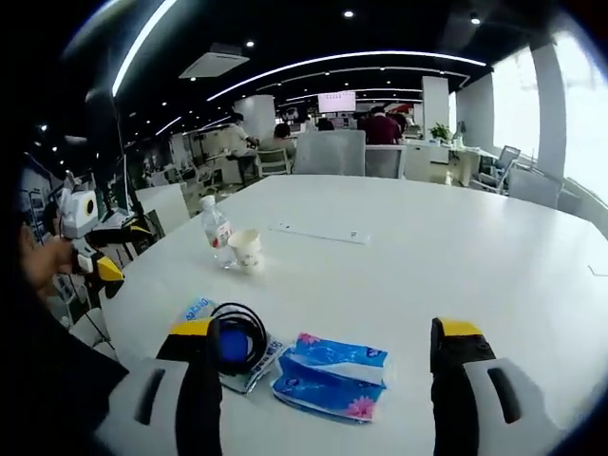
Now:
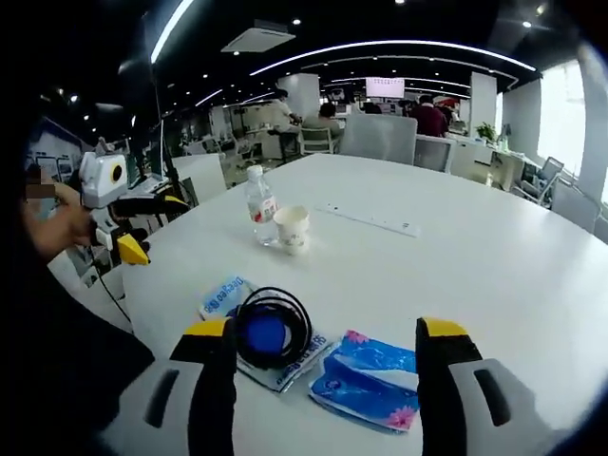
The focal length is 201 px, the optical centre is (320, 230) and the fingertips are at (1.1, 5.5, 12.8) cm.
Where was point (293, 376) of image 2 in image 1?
[256, 378]
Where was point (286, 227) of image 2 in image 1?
[240, 249]
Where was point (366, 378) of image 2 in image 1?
[319, 373]
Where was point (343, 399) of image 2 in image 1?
[303, 394]
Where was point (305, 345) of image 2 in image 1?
[264, 351]
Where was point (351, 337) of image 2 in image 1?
[303, 339]
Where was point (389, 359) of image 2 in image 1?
[340, 355]
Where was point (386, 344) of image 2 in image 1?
[336, 342]
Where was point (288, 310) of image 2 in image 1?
[248, 322]
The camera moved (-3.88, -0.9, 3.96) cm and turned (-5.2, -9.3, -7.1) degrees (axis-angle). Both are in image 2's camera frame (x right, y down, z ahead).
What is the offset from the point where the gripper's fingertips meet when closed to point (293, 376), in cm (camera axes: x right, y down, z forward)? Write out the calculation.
Same point in image 1: (256, 378)
Lens distortion: too large to triangulate
Depth ~ 20.2 cm
Right of the camera ~ -3.4 cm
Down from the camera ~ 18.3 cm
Offset = (right, down, depth) - fingertips = (-3.4, 18.3, 20.2) - (1.1, 5.5, 12.8) = (-4.5, 12.8, 7.4) cm
Would closing now pinch that exact spot? no
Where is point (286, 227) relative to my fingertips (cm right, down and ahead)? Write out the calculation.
Same point in image 1: (240, 249)
Lens distortion: too large to triangulate
Depth ~ 37.6 cm
Right of the camera = (x - centre x) * depth / focal length = (286 - 320) * 37.6 / 201 = -6.4 cm
Down from the camera = (y - centre y) * depth / focal length = (227 - 230) * 37.6 / 201 = -0.6 cm
Offset = (right, down, depth) - fingertips = (-6.4, -0.6, 37.6) - (1.1, 5.5, 12.8) = (-7.5, -6.1, 24.8) cm
Would closing now pinch that exact spot? no
